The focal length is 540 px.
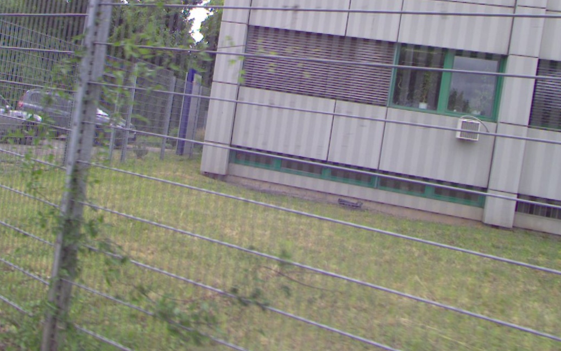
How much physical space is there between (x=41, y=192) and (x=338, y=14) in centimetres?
642

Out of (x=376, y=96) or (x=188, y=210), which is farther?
(x=376, y=96)

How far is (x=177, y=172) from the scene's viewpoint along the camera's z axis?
13.5 metres

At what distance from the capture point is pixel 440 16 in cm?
196

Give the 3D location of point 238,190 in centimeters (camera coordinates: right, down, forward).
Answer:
(-103, 35, 1312)

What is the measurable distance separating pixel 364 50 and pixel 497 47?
129 inches

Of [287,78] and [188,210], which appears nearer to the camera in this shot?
[188,210]

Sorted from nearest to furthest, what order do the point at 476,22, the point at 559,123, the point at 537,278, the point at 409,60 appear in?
1. the point at 476,22
2. the point at 537,278
3. the point at 559,123
4. the point at 409,60

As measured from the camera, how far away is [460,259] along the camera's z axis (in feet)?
25.4

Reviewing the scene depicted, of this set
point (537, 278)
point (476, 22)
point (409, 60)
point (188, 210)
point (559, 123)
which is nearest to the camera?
point (476, 22)

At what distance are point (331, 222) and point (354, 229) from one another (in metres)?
0.52

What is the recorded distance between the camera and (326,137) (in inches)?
572

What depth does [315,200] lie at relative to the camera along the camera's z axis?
1448 cm

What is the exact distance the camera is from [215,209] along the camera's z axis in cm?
833

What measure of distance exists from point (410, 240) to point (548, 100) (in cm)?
759

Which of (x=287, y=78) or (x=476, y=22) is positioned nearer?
(x=476, y=22)

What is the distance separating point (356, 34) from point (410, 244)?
752 centimetres

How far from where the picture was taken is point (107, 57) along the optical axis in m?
2.69

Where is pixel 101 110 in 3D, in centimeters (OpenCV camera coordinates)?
(-91, -32, 267)

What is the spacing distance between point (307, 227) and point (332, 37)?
7.84 m

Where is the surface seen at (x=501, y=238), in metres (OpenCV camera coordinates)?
(4.50, 1.22, 11.36)

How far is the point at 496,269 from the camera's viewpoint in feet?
23.5

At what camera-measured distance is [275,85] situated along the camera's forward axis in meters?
15.0
